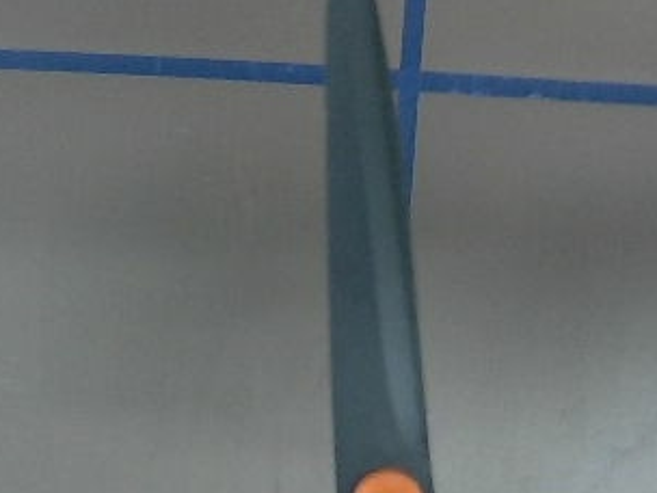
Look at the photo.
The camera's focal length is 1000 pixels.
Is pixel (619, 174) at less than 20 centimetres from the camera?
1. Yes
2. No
2
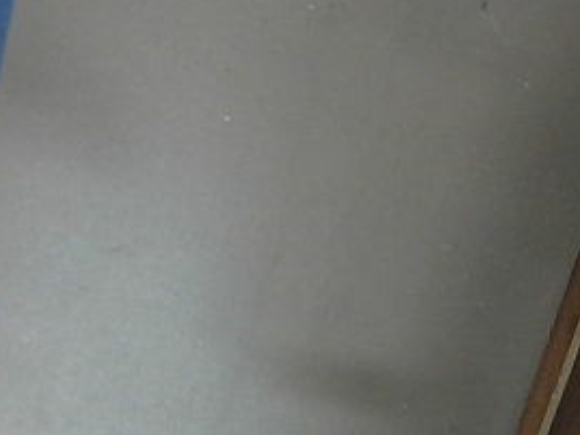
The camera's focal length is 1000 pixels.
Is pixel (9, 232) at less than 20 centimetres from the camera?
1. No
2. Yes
1
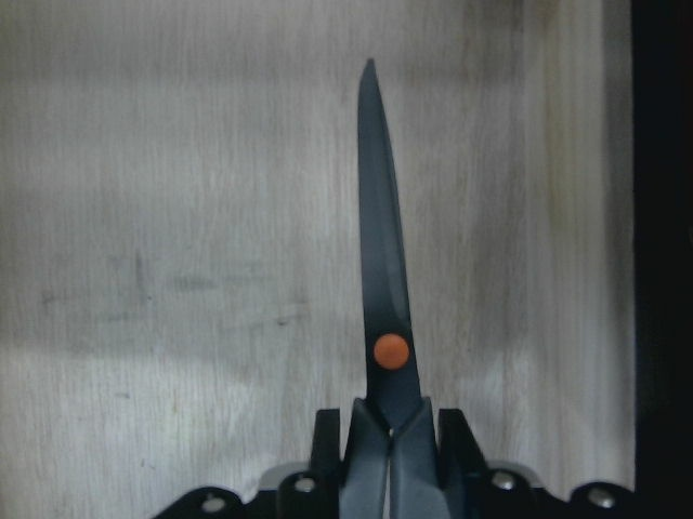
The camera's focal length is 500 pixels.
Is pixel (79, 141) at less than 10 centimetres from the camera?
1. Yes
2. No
2
